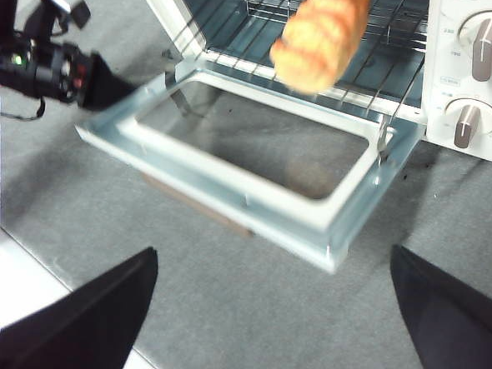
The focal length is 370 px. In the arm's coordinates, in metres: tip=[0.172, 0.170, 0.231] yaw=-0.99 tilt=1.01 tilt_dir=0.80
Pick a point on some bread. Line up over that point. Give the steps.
Bread: pixel (313, 52)
Where the gripper would land: (361, 356)
Gap right in the image ≈ 0.006 m (measured parallel to the ground, though from here the point appears left of the landing spot)
Gap up in the image ≈ 0.196 m
Image right, in the arm's axes = (cos(yaw), sin(yaw)) = (cos(-0.99), sin(-0.99)) = (0.549, -0.836)
Image up, in the arm's axes = (-sin(yaw), cos(yaw)) = (0.836, 0.549)
Move = gap right × image right + gap up × image up = 0.006 × (0.549, -0.836) + 0.196 × (0.836, 0.549) = (0.167, 0.103) m
Goal = tip + move = (0.172, 0.170) + (0.167, 0.103) = (0.339, 0.273) m
Distance to move = √(0.167² + 0.103²) = 0.196 m
Lined up before the move (within 0.02 m)? 0.196 ≥ 0.02, so no
